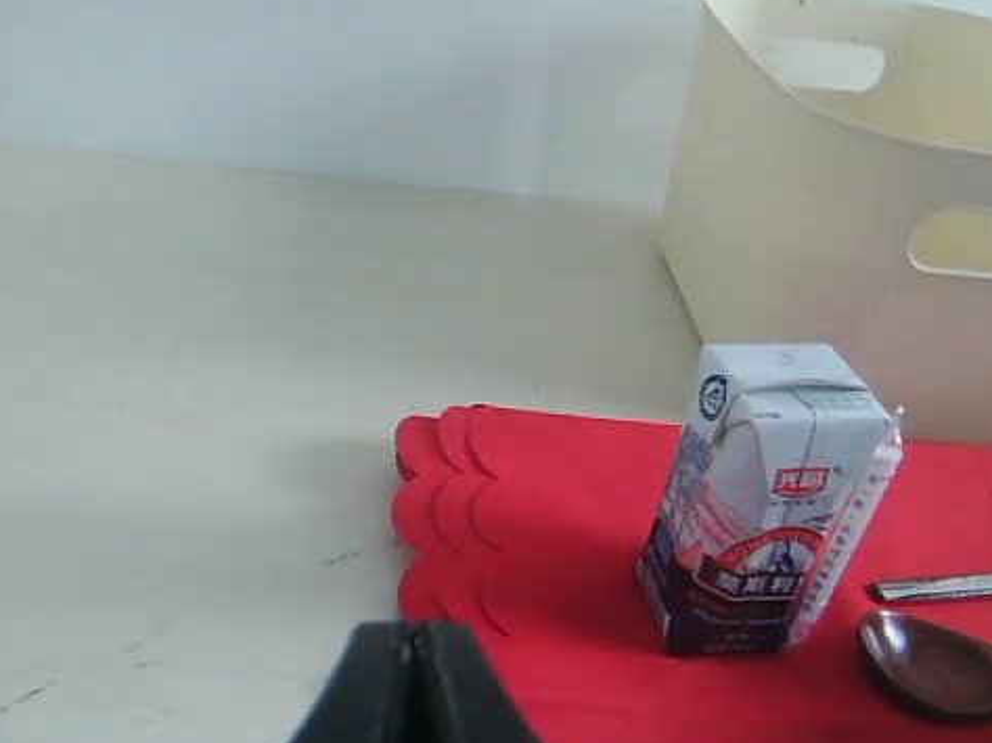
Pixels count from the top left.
how big is the milk carton at column 787, row 453 lengthwise 106 millimetres
What depth would a depth sensor at the camera report for the spoon at column 955, row 677? 349 millimetres
Looking at this photo, what's the depth of the milk carton at column 787, row 453? 295 millimetres
